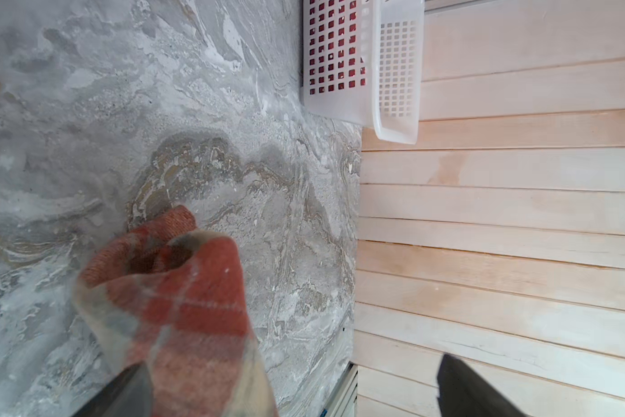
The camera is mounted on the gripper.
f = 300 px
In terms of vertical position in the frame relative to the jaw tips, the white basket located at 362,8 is further up.
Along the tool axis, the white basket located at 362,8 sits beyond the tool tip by 28 cm.
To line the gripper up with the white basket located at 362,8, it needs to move 7 cm to the right.
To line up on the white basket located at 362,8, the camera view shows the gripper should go up.
